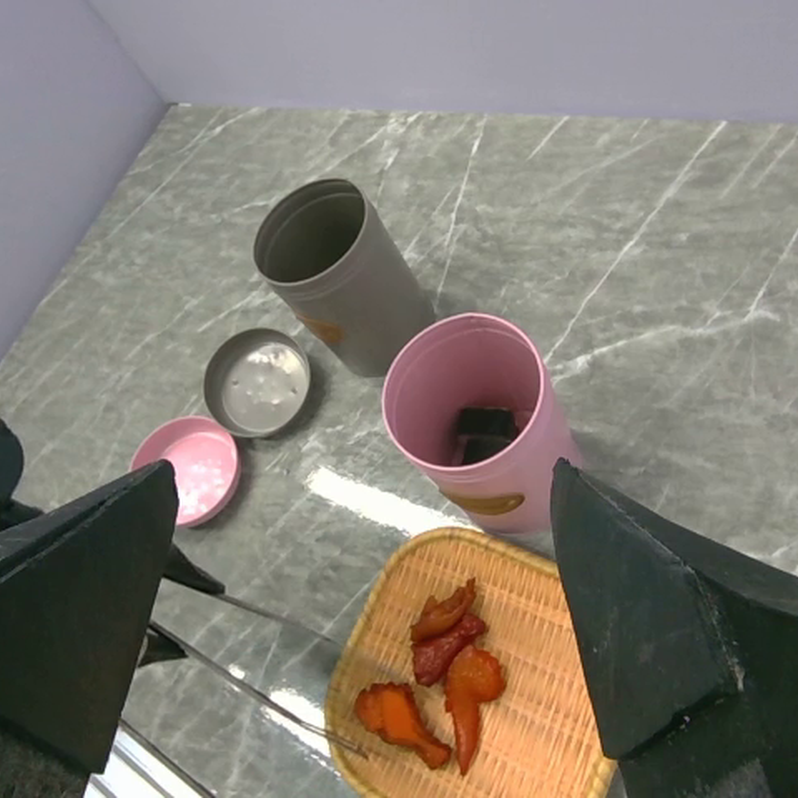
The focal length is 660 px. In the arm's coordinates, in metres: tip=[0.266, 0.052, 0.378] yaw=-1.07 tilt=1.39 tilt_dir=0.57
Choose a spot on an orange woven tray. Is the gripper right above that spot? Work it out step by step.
Orange woven tray: at (539, 748)
Spot straight below the gripper: (587, 659)
Offset right in the image ~ -0.037 m
Offset up in the image ~ -0.055 m
Image right, in the arm's axes = (cos(yaw), sin(yaw)) = (cos(-1.07), sin(-1.07)) = (0.480, -0.877)
Image up, in the arm's axes = (-sin(yaw), cos(yaw)) = (0.877, 0.480)
Move = offset right * image right + offset up * image up = -0.037 * (0.480, -0.877) + (-0.055) * (0.877, 0.480) = (-0.066, 0.006) m
Target = tip + move = (0.266, 0.052) + (-0.066, 0.006) = (0.200, 0.058) m
Distance to move = sqrt((-0.066)**2 + 0.006**2) = 0.066 m
Lined up (within 0.02 m)? 0.066 >= 0.02, so no
